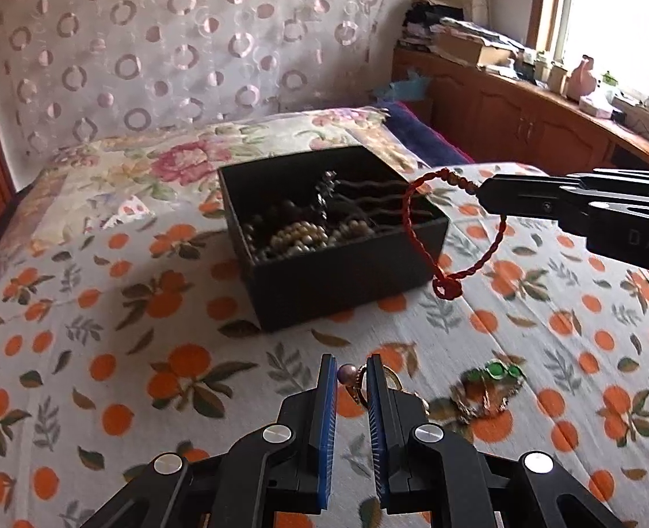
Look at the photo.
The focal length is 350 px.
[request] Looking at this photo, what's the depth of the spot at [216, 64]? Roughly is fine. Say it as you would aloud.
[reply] One hundred seventy centimetres.
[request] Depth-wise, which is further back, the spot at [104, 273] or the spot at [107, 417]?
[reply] The spot at [104, 273].
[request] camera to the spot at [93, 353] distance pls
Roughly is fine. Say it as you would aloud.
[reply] Twenty centimetres.
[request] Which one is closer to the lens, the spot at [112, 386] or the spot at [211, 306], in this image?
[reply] The spot at [112, 386].
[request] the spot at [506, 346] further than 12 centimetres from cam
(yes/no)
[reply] Yes.
